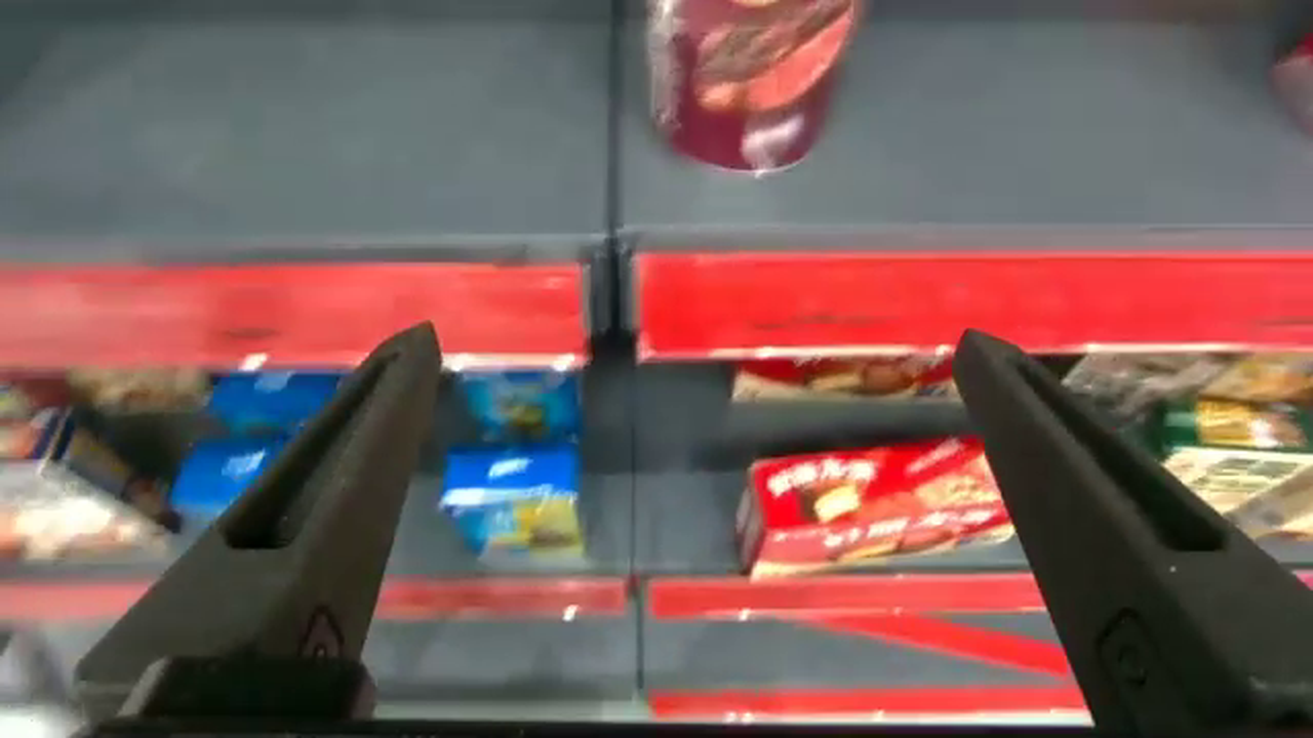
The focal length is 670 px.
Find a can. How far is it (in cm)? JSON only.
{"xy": [745, 54], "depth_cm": 20.8}
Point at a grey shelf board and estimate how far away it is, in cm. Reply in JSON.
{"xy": [243, 130], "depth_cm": 27.1}
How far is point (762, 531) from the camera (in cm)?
48.7
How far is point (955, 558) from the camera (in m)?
0.551
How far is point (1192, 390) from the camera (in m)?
0.494
